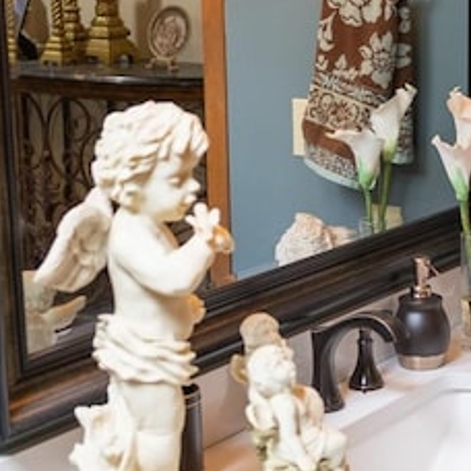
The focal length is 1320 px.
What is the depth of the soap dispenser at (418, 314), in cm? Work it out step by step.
Edges: (416, 258), (425, 371)
Real span: about 17.1 cm
Span in the image = sqrt((425 - 416)^2 + (371 - 258)^2) = 113 px
Distance from the camera = focal length * real span / span in the image = 1320 * 17.1 / 113 = 199.8 cm
